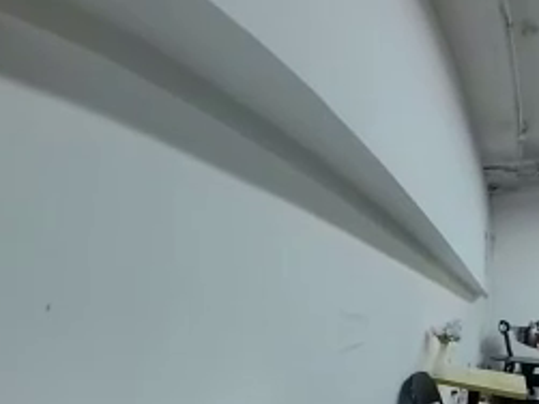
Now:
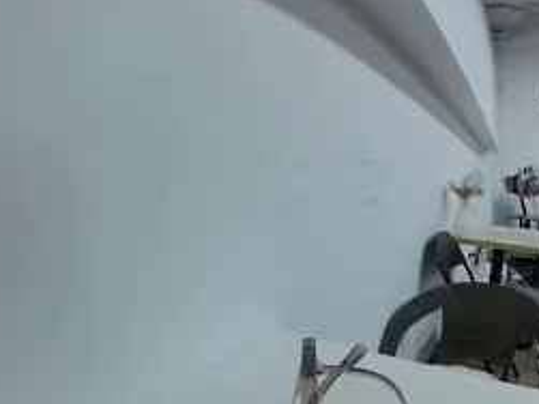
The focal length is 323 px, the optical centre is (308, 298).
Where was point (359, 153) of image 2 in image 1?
[348, 309]
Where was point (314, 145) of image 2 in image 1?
[313, 305]
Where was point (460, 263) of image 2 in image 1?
[436, 401]
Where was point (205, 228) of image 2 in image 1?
[229, 360]
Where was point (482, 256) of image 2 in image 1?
[458, 396]
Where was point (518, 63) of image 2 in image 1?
[511, 216]
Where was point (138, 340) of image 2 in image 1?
out of view
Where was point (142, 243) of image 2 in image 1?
[190, 364]
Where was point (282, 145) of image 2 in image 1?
[290, 305]
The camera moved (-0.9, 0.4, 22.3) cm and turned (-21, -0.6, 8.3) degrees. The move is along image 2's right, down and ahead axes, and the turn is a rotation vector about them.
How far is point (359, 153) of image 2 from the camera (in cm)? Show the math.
Match in image 1: (348, 309)
Lens distortion: too large to triangulate
Depth ≈ 76.8 cm
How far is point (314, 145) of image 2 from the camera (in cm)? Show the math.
Match in image 1: (313, 305)
Lens distortion: too large to triangulate
Depth ≈ 60.5 cm
